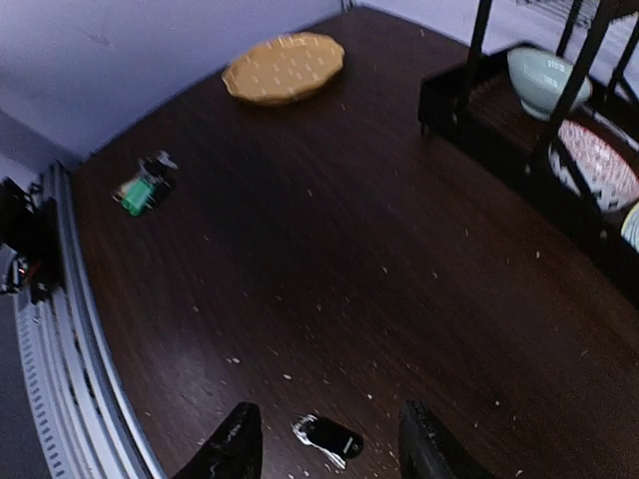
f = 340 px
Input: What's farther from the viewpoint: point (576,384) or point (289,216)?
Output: point (289,216)
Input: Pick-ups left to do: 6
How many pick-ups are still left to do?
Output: There are 6 pick-ups left to do.
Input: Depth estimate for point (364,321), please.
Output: 290 millimetres
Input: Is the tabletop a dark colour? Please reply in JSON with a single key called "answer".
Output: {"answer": "yes"}
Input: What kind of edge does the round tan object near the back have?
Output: A scalloped, wavy edge
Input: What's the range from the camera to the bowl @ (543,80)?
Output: 328 millimetres
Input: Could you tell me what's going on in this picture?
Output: A gripper's two dark fingers hover over a dark wooden surface with a small black and silver item on it, a round tan object farther back, and a black rack holding dishes at the right.
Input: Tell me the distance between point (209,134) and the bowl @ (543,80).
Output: 457 millimetres
